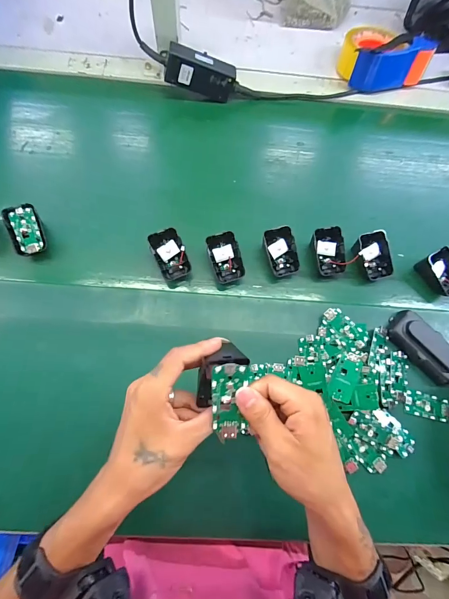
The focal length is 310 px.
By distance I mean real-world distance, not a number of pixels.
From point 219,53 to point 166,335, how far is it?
1.896 feet

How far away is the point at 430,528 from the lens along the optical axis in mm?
377

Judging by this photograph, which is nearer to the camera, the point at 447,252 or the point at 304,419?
the point at 304,419

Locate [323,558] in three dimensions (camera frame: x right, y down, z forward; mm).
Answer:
(89, 232, 276)

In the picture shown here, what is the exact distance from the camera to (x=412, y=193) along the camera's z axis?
20.69 inches

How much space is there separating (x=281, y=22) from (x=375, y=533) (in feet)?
2.971

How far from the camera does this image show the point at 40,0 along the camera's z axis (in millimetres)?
644

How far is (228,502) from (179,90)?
64.5 centimetres

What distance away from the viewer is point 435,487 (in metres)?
0.394

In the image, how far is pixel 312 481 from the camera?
242mm

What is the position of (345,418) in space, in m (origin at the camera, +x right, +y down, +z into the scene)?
(0.156, 0.153, 0.398)

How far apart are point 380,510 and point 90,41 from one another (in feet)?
3.019

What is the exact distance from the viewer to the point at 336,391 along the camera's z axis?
0.404 m

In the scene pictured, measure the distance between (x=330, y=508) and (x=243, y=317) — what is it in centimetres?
24.2

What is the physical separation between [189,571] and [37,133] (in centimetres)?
67.7

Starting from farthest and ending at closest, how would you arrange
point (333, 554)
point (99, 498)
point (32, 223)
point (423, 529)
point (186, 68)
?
point (186, 68)
point (32, 223)
point (423, 529)
point (333, 554)
point (99, 498)

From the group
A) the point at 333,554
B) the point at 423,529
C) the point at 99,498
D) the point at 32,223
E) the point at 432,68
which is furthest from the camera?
the point at 432,68

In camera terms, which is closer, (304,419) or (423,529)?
(304,419)

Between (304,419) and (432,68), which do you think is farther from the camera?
(432,68)

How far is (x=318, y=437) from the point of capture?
24.8 cm

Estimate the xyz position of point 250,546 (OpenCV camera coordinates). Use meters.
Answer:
(0.037, 0.350, 0.436)

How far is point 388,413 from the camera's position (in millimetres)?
412

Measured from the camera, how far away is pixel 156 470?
0.804 ft
